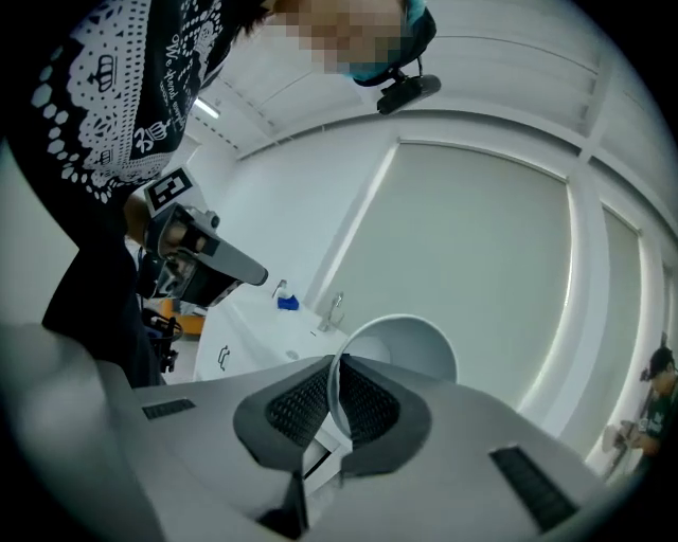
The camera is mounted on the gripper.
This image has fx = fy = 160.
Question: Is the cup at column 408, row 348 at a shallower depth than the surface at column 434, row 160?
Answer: Yes

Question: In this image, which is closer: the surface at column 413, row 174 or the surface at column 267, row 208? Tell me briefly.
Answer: the surface at column 413, row 174

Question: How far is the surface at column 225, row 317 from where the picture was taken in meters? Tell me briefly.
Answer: Approximately 0.656 m.

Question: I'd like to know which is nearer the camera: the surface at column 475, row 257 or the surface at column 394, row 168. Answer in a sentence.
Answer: That's the surface at column 475, row 257.

